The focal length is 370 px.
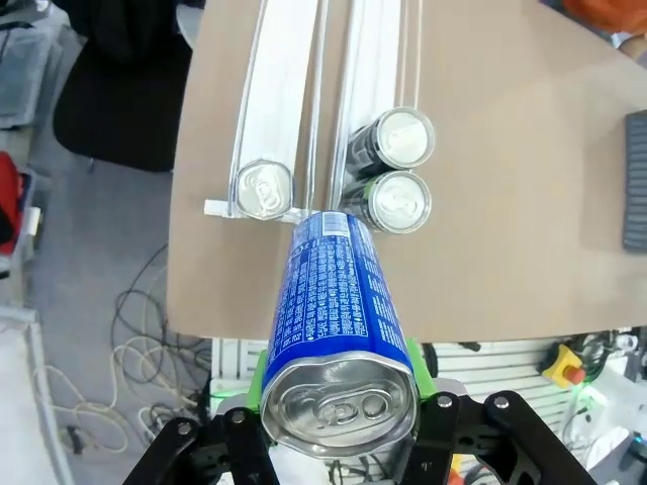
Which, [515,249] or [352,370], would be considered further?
[515,249]

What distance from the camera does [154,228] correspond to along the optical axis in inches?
50.73

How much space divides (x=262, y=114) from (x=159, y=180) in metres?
1.019

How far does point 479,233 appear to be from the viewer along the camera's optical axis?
0.492 meters

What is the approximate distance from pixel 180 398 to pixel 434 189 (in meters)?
1.333

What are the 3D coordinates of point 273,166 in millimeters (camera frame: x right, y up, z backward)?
(-41, 67, -292)

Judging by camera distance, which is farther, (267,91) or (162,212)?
(162,212)

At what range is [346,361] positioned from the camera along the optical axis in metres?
0.113

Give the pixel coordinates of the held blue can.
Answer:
[340,303]

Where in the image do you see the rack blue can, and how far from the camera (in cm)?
(264, 189), 29.3 cm

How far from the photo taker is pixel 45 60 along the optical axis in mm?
1042

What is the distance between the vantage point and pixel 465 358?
666mm

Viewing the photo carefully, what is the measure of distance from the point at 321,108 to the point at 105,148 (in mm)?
733

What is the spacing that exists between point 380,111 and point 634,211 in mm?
535

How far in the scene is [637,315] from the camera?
1.918 ft

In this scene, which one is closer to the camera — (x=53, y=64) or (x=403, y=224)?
(x=403, y=224)

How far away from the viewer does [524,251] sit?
509 millimetres

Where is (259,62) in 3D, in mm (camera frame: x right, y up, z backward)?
(-81, 233, -415)

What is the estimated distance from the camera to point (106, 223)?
1.256 metres
